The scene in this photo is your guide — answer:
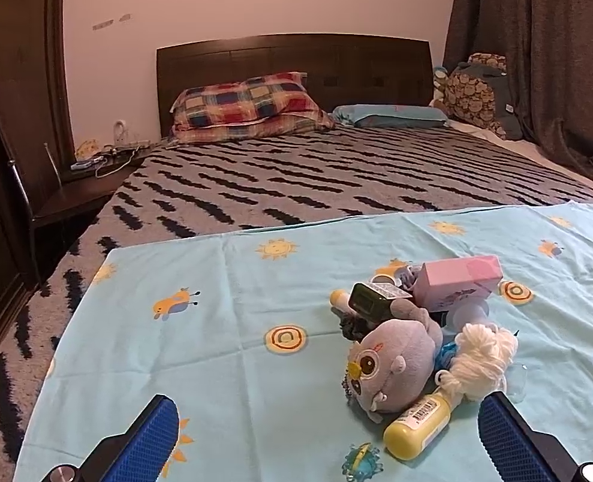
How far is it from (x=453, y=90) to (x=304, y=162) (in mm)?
1218

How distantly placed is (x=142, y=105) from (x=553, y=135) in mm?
1935

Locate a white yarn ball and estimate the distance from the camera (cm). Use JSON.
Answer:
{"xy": [481, 359], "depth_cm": 24.6}

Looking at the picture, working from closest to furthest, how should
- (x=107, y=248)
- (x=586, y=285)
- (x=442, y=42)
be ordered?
(x=586, y=285)
(x=107, y=248)
(x=442, y=42)

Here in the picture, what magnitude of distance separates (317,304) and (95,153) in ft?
5.880

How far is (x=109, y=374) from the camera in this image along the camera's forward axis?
1.070 feet

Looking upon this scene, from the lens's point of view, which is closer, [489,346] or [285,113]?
[489,346]

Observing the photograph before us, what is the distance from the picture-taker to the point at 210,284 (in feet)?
1.564

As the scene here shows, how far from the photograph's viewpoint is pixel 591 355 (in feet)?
0.899

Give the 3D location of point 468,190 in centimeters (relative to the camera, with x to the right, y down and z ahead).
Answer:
(39.0, -12.6, 78.1)

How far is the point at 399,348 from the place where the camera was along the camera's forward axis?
24.3 centimetres

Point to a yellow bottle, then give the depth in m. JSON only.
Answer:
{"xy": [420, 424], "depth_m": 0.225}

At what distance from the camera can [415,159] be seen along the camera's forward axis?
106.4 centimetres

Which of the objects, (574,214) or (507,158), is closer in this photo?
(574,214)

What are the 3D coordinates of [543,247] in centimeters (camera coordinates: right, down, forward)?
(40.4, -0.2, 51.2)

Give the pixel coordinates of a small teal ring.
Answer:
(360, 461)

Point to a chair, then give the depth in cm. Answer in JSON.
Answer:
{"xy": [48, 195], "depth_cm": 134.0}

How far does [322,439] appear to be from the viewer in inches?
9.93

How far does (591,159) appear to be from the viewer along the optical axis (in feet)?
3.508

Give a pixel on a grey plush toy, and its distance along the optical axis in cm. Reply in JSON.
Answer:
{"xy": [393, 359], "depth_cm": 23.8}

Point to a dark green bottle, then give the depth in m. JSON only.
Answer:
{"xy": [375, 299], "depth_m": 0.338}

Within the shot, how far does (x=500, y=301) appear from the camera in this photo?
1.288 ft

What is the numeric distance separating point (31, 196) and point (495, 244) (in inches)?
60.68
